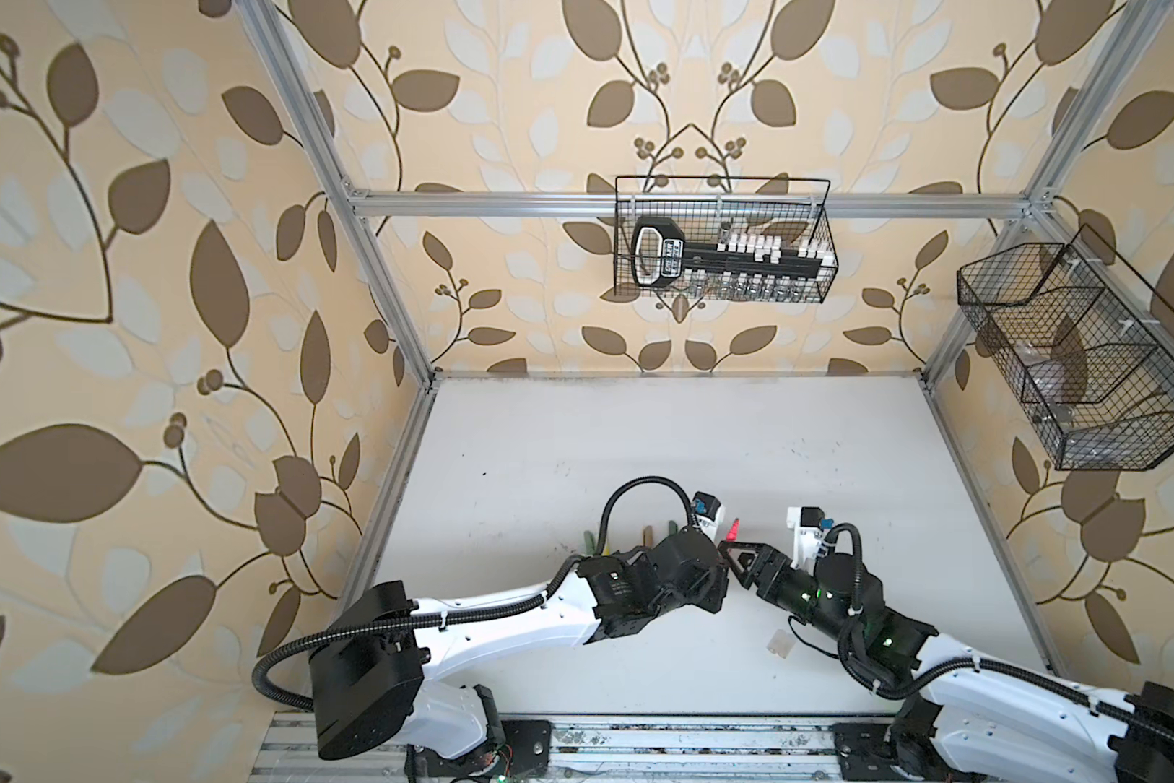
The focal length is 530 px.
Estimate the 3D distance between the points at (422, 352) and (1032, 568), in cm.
130.3
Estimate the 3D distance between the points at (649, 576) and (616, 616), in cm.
6.1
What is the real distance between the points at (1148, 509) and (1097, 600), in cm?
16.9
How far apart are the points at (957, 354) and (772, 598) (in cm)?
80.4
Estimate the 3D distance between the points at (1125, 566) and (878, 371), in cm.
60.7
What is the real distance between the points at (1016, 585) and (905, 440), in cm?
32.5
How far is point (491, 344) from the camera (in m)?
1.20
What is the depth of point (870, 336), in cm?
117.7
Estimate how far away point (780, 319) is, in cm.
114.9
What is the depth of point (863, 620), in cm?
60.7
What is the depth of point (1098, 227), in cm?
78.7
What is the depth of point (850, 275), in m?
1.06
